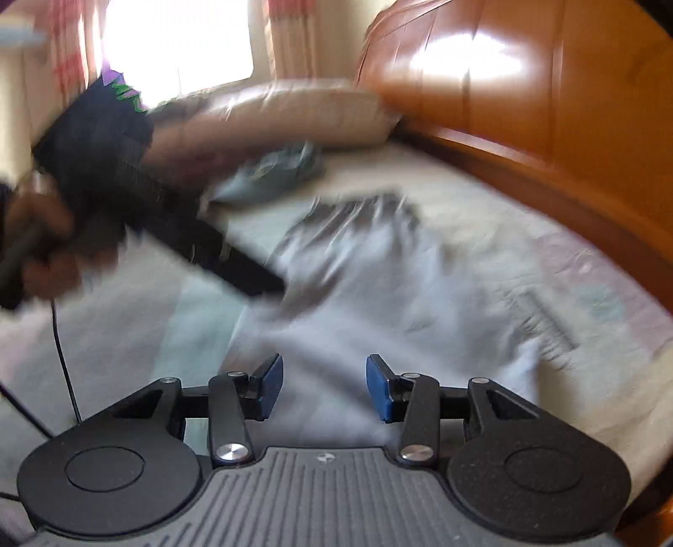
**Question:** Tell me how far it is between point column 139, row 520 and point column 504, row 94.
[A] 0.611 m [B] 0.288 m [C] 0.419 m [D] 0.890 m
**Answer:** [A]

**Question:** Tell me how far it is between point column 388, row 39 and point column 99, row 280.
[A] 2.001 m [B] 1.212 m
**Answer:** [B]

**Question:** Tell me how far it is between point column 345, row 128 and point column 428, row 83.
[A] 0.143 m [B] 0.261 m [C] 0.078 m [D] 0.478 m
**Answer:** [B]

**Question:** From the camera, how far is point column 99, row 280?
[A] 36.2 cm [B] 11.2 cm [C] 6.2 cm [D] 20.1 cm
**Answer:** [A]

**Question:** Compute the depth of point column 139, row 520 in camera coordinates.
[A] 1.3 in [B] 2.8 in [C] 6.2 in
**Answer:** [A]

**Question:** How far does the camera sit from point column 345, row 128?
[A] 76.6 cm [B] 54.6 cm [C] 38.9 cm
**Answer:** [A]

